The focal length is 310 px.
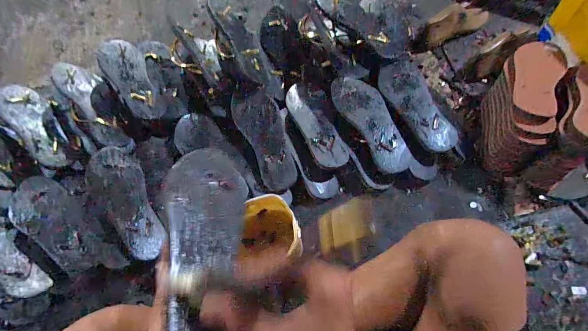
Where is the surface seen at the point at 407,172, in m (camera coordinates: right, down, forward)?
(0.229, 0.015, 0.618)

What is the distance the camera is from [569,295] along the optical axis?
0.50 metres

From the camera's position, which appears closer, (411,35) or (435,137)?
(435,137)

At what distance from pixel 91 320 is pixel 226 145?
15.59 inches

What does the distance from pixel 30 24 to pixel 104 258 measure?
2.804ft

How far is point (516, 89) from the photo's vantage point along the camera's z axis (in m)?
0.58

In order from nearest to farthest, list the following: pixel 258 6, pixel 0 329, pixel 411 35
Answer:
pixel 0 329, pixel 411 35, pixel 258 6

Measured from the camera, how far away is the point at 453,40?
80.7cm

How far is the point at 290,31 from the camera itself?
751 millimetres

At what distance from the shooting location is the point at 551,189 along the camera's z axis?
0.57m

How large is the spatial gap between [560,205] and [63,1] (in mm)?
1436

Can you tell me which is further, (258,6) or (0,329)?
(258,6)

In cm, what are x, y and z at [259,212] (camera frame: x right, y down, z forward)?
(-5.8, 8.1, 51.8)

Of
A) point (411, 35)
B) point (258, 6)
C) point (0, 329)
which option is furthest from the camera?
point (258, 6)

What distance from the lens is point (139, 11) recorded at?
3.271 feet

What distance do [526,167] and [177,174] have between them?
67.3 centimetres

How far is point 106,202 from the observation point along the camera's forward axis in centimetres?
59.2

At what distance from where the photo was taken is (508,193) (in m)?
0.57

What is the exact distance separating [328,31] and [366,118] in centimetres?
24.8

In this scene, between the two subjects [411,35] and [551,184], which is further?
[411,35]

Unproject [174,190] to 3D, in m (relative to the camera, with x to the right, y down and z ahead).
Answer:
(-0.241, 0.051, 0.617)

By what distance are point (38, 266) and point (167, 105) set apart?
0.39 m

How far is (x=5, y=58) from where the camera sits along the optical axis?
935mm
